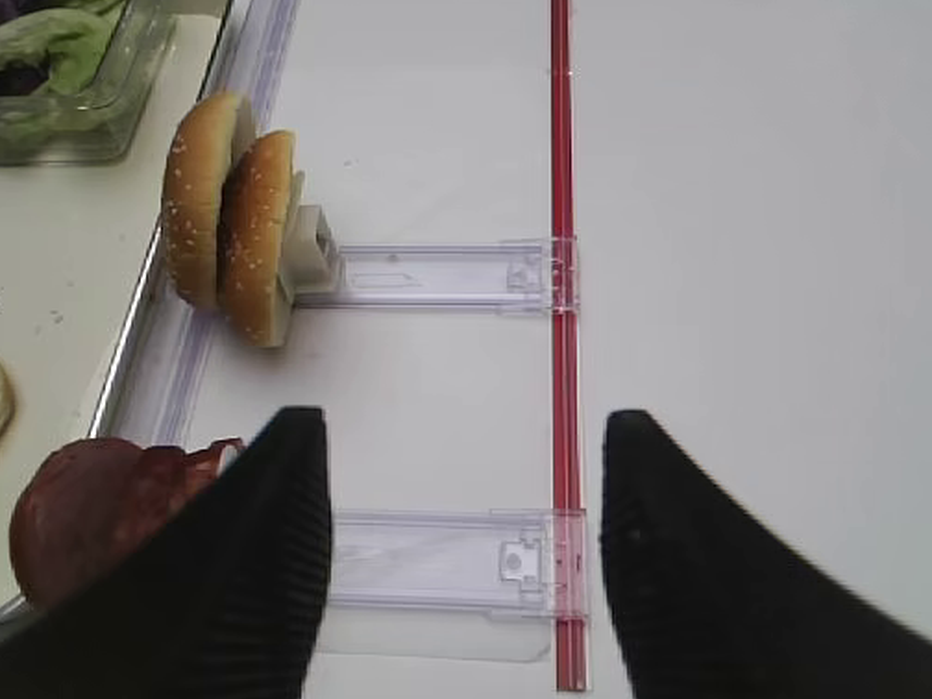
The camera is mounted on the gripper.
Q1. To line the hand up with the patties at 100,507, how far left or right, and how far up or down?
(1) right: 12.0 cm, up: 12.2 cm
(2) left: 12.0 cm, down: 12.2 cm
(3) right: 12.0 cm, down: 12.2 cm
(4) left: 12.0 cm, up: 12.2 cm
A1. 2

